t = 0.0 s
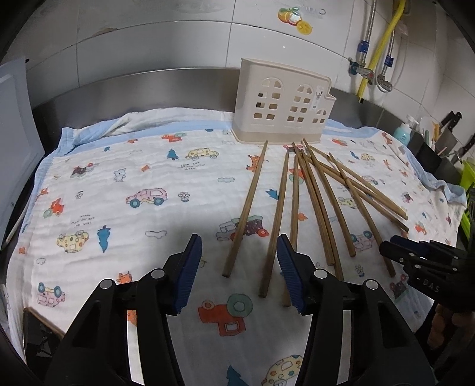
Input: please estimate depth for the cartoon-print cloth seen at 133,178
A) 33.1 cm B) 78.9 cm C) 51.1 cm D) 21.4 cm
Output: D
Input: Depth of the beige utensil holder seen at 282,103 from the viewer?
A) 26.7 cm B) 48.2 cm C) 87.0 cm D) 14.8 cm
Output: A
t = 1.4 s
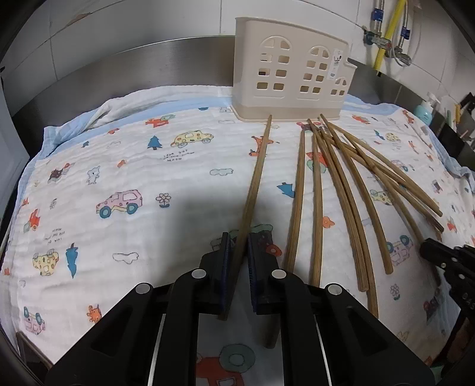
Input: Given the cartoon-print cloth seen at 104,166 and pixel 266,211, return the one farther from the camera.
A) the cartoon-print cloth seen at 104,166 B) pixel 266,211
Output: A
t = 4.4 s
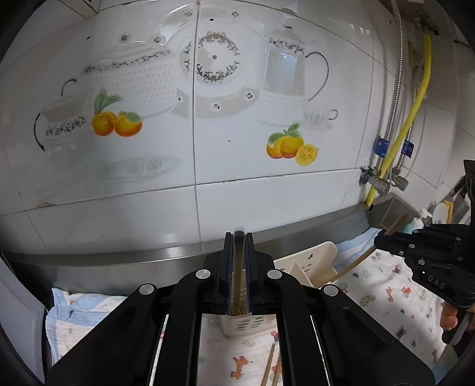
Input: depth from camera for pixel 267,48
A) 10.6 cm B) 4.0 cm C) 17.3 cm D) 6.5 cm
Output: C
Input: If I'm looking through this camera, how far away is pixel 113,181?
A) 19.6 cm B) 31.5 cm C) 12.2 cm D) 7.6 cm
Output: A
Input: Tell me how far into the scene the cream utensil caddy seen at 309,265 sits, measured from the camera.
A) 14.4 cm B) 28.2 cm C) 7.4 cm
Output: B
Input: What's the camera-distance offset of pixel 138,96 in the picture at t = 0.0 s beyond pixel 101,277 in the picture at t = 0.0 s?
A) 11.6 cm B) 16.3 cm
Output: B
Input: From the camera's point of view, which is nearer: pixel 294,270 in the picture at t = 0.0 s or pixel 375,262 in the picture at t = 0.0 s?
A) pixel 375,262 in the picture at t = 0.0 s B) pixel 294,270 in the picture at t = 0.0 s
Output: B
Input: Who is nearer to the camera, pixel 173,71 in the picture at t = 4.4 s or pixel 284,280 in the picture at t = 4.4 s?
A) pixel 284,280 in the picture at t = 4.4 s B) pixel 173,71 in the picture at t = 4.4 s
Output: A
